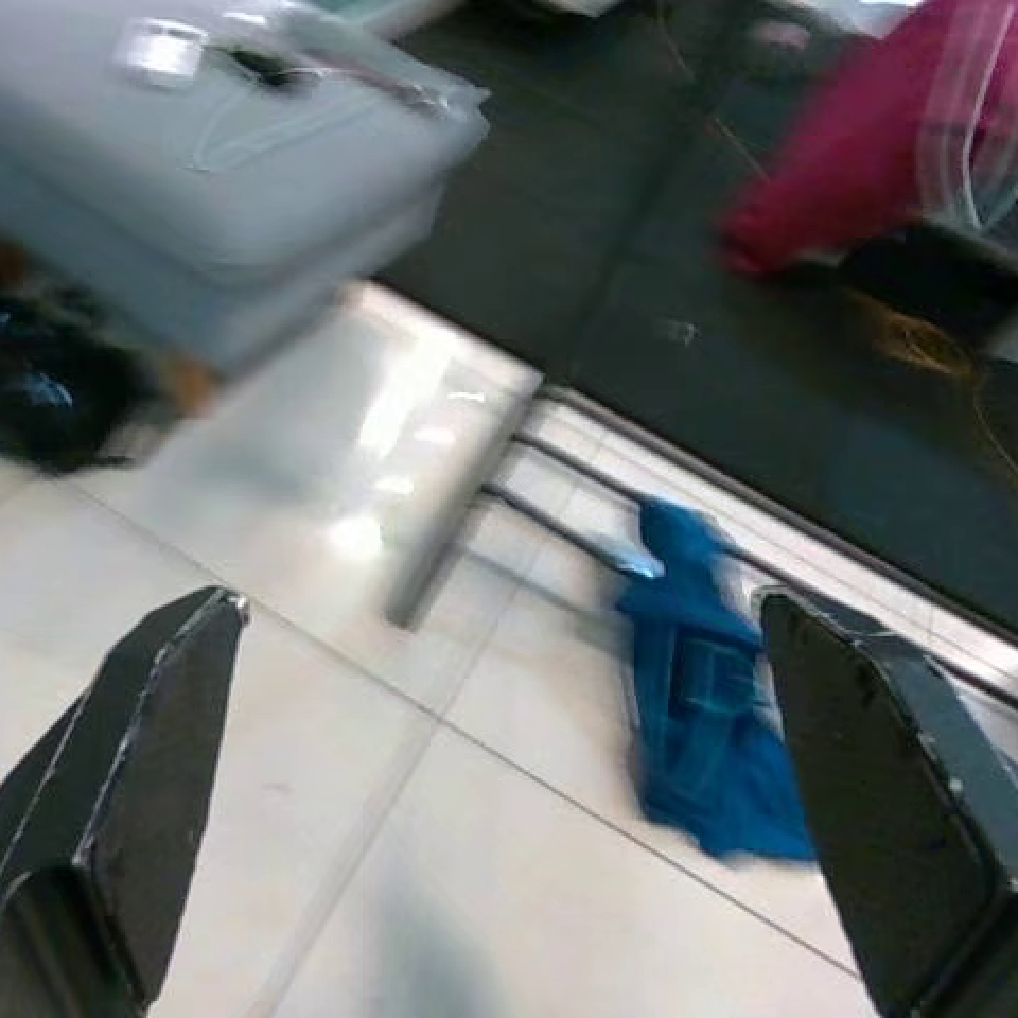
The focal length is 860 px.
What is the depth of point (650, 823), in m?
0.92
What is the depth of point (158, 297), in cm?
86.5
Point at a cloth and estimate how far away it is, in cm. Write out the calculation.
Location: (715, 773)
Edge pixels: (645, 503), (733, 852)
Size in pixels = sqrt((733 - 645)**2 + (852 - 503)**2) = 360 px
Actual size ~ 40.3 cm
Distance from the camera = focal length * actual size / size in pixels = 860 * 40.3 / 360 = 96.3 cm
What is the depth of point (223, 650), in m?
0.10
